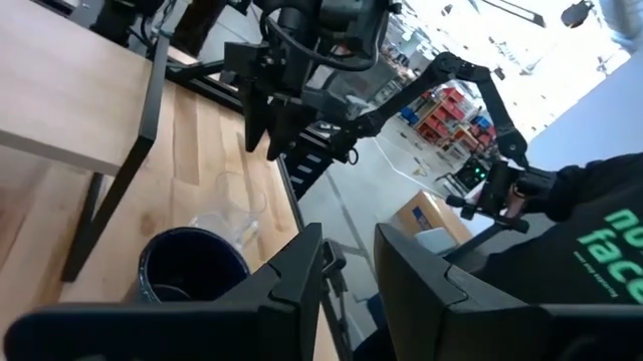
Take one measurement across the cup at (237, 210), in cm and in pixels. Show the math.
Physical size ~ 8.8 cm
Edges: (207, 195), (257, 220)
Size in the image = sqrt((257 - 207)**2 + (220 - 195)**2) = 56 px
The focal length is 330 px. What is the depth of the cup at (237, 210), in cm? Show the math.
Depth = focal length * physical size / size in the image = 330 * 8.8 / 56 = 51.9 cm
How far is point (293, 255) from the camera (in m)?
0.080
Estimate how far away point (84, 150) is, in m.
0.222
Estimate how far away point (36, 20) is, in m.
0.282
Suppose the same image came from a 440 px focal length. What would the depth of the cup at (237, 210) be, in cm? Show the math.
Depth = focal length * physical size / size in the image = 440 * 8.8 / 56 = 69.1 cm
